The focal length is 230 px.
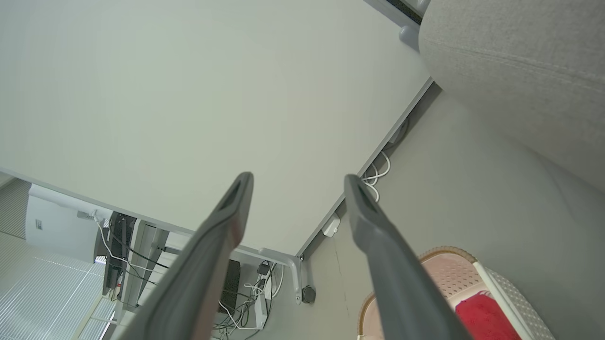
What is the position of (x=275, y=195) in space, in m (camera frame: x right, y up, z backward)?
(-0.095, -0.104, -0.856)

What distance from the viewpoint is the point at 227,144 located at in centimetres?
73.4

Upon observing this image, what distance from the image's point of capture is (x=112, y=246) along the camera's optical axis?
39.95 inches

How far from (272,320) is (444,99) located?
125.3 cm

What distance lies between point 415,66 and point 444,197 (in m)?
0.380

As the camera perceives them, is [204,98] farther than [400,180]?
No

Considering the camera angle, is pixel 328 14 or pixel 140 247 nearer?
pixel 328 14

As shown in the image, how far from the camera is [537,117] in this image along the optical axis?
201 mm

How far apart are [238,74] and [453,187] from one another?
2.077ft

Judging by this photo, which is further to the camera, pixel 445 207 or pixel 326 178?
pixel 326 178

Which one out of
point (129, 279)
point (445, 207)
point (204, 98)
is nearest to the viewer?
point (445, 207)

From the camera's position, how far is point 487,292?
0.386m

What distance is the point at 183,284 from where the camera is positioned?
5.8 cm

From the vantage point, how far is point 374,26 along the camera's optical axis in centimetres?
59.8

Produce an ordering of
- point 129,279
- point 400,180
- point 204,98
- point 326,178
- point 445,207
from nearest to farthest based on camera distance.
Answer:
point 445,207 < point 204,98 < point 400,180 < point 326,178 < point 129,279

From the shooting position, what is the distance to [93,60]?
22.83 inches

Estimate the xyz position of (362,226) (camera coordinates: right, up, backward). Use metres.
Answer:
(0.022, -0.021, -0.082)

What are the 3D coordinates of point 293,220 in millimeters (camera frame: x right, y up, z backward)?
(-29, -213, -928)

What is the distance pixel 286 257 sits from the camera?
102.5cm

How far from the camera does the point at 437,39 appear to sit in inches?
12.14

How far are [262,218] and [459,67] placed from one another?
0.788 m

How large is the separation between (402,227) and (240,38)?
67.6cm

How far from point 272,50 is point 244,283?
1.900 metres
